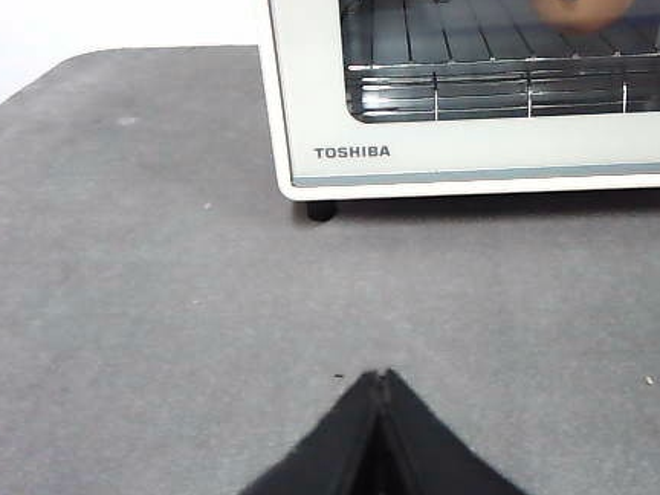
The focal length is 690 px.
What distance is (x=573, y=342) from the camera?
30.9 centimetres

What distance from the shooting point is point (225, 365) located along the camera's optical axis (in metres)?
0.318

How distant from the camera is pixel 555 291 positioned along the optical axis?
343 mm

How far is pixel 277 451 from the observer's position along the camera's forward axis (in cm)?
27.3

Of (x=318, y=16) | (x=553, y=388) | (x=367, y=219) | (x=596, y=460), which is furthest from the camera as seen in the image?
(x=367, y=219)

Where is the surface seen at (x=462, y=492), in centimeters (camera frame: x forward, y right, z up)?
(8.4, 1.6, -3.0)

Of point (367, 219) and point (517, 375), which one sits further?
point (367, 219)

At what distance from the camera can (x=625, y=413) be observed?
27.2cm

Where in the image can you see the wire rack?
(535, 77)

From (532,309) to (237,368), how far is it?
0.143m

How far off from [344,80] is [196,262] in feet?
0.426

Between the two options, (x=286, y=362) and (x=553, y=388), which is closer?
(x=553, y=388)

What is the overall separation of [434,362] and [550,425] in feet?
0.191

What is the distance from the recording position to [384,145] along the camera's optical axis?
0.380 meters

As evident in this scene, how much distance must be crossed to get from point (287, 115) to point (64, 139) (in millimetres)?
264

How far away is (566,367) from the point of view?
0.971ft

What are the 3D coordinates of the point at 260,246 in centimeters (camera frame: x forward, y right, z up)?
(40.4, -4.0, 0.0)

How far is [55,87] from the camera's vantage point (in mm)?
674
